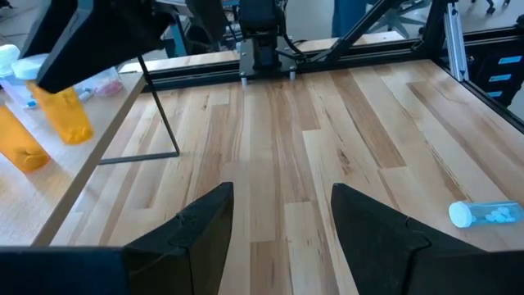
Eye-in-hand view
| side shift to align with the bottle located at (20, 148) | 20.1 cm left |
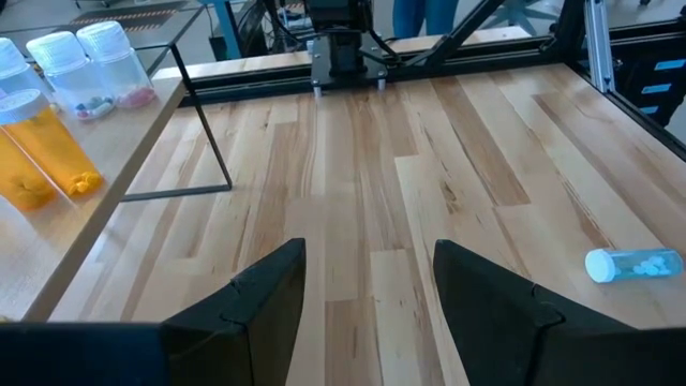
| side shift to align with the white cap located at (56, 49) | 22.6 cm left |
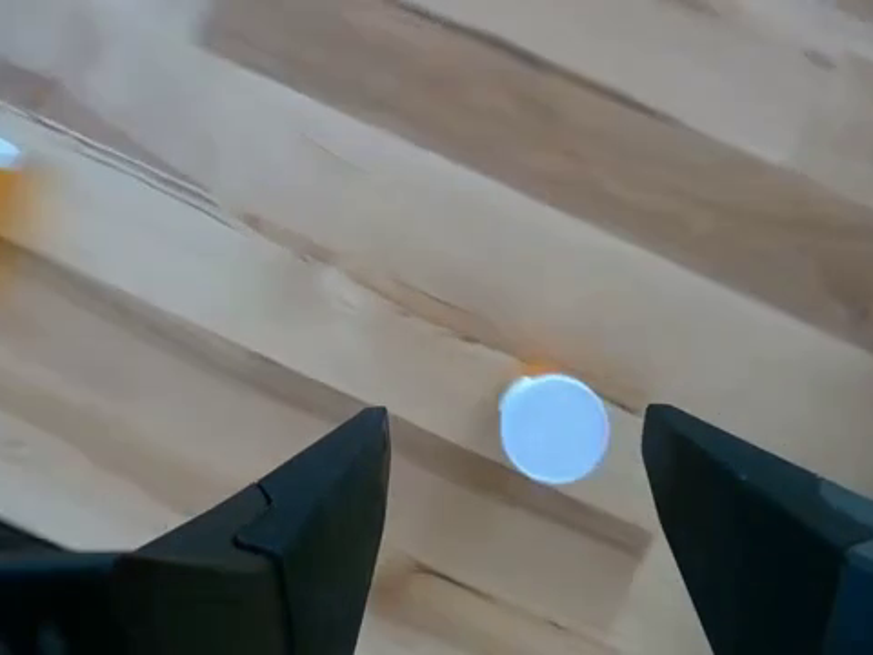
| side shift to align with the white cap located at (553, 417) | 1.0 cm right |
